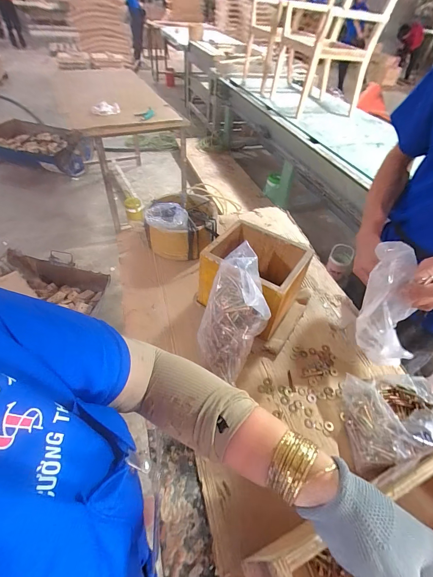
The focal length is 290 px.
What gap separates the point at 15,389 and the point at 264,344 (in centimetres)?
57.9

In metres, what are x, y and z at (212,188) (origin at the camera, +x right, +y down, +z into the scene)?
(-0.034, -0.953, 2.768)

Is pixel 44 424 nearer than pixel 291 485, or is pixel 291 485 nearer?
pixel 44 424

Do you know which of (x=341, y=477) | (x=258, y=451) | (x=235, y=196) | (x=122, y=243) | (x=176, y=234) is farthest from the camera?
(x=235, y=196)

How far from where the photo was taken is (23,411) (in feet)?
0.62

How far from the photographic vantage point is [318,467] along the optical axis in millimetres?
240

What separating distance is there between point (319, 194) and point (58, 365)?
278.7cm

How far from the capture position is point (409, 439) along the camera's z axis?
52.0 centimetres

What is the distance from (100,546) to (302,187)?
9.387 feet

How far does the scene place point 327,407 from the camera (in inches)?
24.37

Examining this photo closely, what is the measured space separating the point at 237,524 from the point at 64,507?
402 millimetres

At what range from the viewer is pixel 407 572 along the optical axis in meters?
0.20

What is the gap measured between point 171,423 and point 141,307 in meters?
0.51

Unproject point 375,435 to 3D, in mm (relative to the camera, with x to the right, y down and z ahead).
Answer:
(301, 278, 553)

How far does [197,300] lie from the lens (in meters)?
0.79

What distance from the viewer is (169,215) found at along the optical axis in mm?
880

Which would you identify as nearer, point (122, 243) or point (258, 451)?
point (258, 451)

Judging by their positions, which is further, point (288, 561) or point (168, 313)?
point (168, 313)

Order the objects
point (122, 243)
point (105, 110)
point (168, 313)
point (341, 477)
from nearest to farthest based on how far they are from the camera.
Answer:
1. point (341, 477)
2. point (168, 313)
3. point (122, 243)
4. point (105, 110)

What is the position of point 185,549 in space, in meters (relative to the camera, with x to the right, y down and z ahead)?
(-0.048, 0.403, 0.450)

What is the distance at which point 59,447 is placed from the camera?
0.20 m

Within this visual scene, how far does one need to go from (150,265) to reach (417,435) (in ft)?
2.51

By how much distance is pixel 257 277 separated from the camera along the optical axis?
0.60 m
